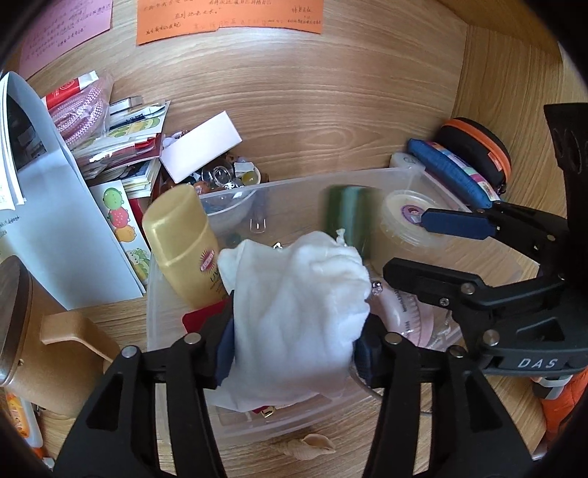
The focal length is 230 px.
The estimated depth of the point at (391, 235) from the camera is 16.1 cm.
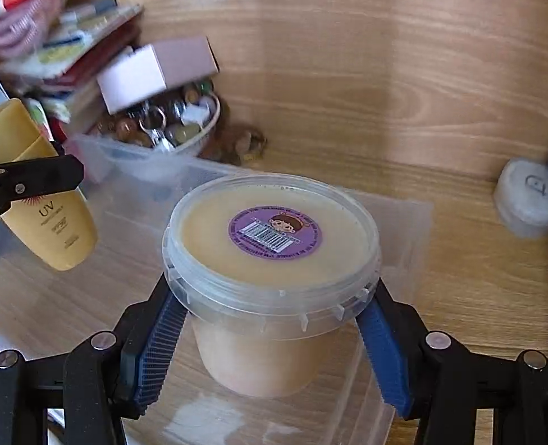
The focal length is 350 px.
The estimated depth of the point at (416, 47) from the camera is 21.1 cm.
